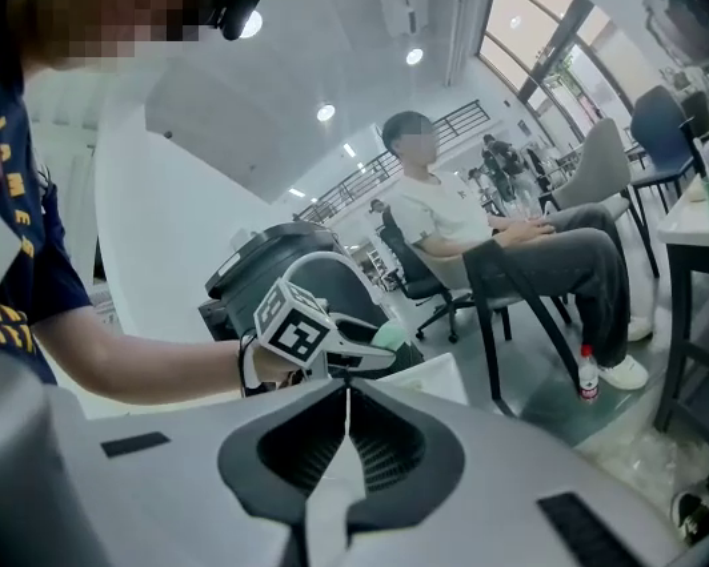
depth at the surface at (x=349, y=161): 5.26 meters
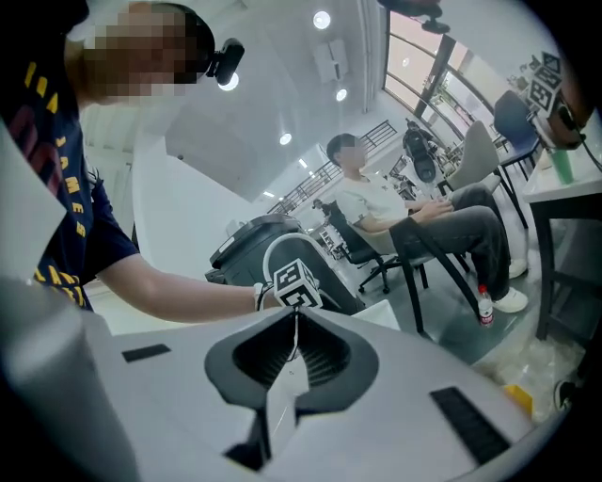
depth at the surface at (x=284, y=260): 0.67 meters
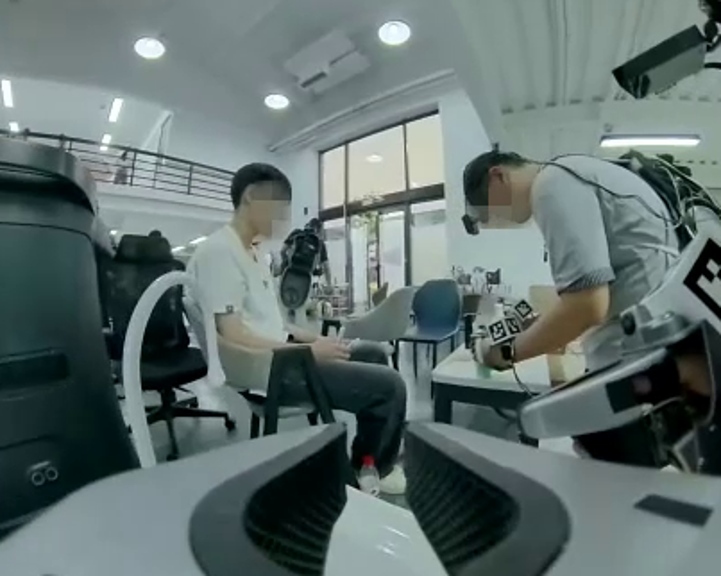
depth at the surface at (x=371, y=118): 5.00 meters
